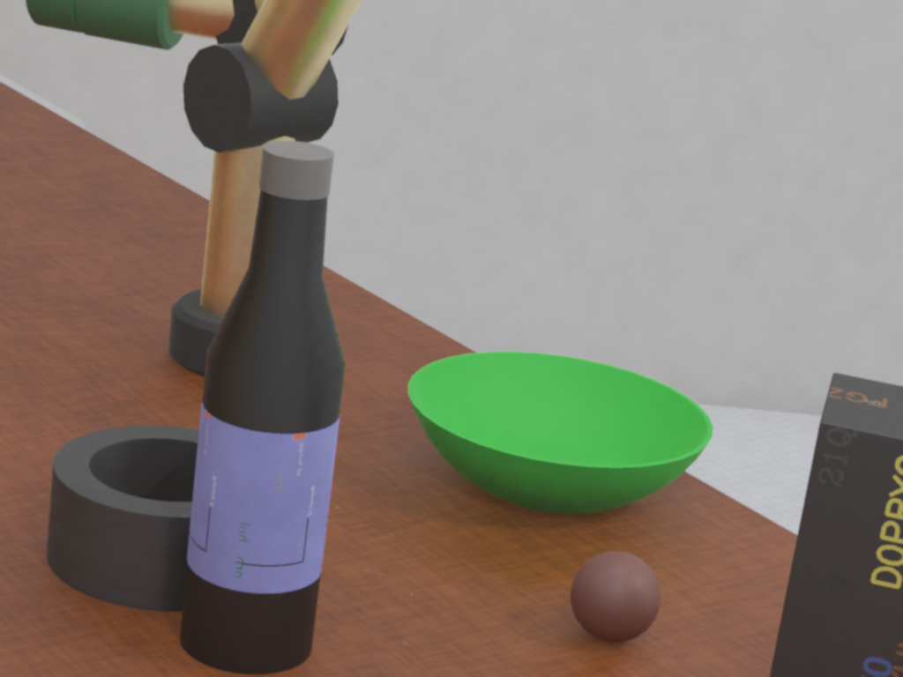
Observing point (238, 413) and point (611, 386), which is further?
point (611, 386)

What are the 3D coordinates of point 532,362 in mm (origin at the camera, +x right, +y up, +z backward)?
(47, -14, -1245)

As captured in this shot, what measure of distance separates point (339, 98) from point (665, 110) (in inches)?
22.35

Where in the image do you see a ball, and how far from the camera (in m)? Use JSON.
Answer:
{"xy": [615, 597], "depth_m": 0.988}

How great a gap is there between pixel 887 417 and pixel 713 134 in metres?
2.927

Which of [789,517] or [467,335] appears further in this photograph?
[467,335]

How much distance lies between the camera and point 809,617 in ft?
2.808

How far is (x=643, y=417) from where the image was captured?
122.3cm

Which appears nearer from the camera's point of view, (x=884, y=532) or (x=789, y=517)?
(x=884, y=532)

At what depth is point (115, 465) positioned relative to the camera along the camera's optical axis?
104.4cm

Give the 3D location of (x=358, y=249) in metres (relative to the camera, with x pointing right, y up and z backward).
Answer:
(-0.164, 0.158, -3.759)

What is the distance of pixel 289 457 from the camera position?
90.5 centimetres

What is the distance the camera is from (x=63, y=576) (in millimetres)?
997

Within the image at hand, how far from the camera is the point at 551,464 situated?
109.2 cm

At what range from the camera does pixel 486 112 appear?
369.2cm

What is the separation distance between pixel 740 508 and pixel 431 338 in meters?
0.286

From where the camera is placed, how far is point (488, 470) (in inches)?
43.77

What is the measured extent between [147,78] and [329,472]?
9.157 feet
